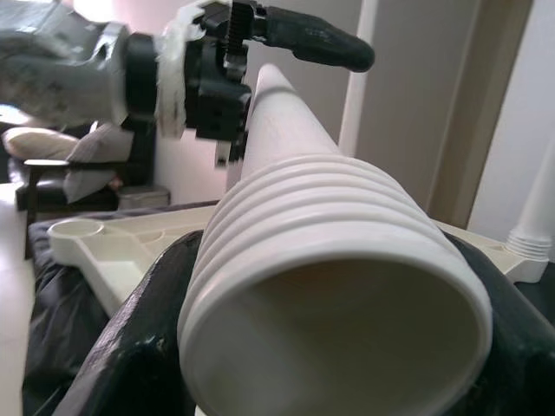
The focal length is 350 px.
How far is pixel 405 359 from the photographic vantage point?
0.210 ft

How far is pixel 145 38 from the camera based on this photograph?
18.2 centimetres

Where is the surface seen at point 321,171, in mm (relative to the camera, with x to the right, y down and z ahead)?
(8, -6, 64)

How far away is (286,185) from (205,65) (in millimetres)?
139

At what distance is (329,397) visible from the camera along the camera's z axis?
67mm

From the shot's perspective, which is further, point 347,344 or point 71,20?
point 71,20

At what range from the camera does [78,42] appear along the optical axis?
0.173 metres

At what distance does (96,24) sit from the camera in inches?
7.20

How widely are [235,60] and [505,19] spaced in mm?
941

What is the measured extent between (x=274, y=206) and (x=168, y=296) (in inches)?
1.01

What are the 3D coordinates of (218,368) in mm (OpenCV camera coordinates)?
(-10, 29, 61)

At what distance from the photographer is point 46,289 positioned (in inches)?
13.55

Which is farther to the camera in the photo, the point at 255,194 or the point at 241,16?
the point at 241,16

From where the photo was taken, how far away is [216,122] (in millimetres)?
186

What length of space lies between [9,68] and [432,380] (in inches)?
8.24

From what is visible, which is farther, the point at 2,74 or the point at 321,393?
the point at 2,74

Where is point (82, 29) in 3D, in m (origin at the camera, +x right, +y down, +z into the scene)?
(-0.099, -0.088, 0.177)

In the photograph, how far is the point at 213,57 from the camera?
178mm

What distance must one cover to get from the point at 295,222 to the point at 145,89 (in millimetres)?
157

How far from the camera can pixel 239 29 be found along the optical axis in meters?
0.173
